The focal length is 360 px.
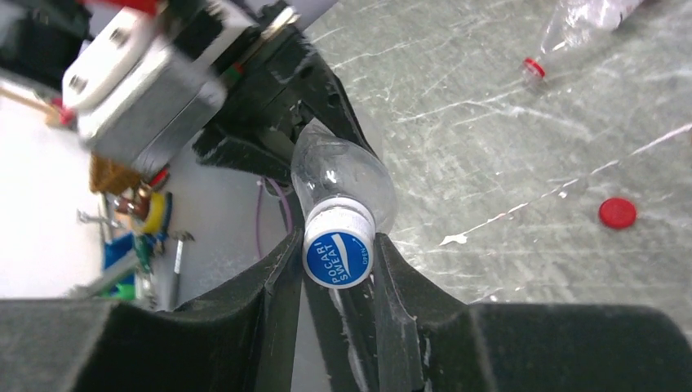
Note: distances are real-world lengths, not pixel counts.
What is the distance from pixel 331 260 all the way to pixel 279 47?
9.8cm

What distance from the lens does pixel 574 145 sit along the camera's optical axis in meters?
0.404

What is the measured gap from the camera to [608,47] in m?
0.408

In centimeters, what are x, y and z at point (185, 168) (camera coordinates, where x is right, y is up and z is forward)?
(-38.2, 5.9, 80.8)

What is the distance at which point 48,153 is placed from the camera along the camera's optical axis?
268.6 centimetres

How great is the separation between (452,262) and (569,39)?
0.296 m

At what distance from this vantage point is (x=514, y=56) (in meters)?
0.465

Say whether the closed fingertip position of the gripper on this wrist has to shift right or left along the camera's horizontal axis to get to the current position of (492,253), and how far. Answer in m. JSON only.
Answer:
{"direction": "right", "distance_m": 0.174}

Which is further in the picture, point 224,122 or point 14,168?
point 14,168

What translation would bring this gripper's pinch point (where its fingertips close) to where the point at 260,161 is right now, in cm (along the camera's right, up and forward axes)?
(-4.4, 3.7, 4.4)

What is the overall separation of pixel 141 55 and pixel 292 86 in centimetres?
7.2

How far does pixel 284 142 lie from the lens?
8.61 inches

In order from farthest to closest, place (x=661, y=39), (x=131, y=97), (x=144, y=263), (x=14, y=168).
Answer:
(x=14, y=168)
(x=144, y=263)
(x=661, y=39)
(x=131, y=97)

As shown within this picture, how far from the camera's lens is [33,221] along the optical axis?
7.678 ft

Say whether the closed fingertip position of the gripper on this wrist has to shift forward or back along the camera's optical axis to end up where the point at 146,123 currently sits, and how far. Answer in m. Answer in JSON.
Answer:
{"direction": "back", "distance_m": 0.042}

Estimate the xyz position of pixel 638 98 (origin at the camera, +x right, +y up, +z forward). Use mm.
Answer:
(312, 104, 381)

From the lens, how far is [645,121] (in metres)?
0.373

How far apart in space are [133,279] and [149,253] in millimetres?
118

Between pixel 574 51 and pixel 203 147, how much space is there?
0.453 m

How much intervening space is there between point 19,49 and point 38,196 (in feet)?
9.279

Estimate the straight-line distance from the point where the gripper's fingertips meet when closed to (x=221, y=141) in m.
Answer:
0.071

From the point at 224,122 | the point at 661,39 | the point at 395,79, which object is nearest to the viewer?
the point at 224,122

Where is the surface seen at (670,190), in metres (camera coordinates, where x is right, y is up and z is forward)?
(0.317, 0.004, 0.349)

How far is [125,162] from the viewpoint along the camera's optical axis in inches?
4.45

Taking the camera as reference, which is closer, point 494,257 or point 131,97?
point 131,97

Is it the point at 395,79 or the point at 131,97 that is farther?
the point at 395,79

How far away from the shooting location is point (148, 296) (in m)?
0.752
